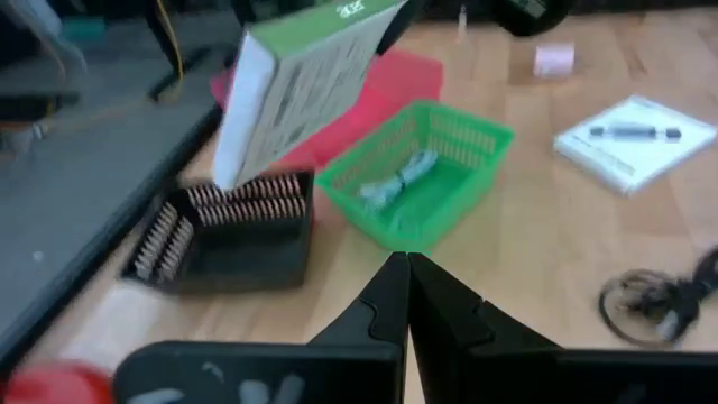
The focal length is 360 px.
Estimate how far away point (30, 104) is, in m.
2.796
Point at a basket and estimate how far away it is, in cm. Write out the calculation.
Location: (469, 140)
Opposite edges: (381, 126), (466, 211)
Size in pixels = sqrt((466 - 381)^2 + (211 - 126)^2) = 120 px
Physical size: about 11.5 cm
Depth = focal length * physical size / size in pixels = 360 * 11.5 / 120 = 34.5 cm
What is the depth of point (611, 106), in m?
0.409
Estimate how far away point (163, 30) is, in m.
2.507
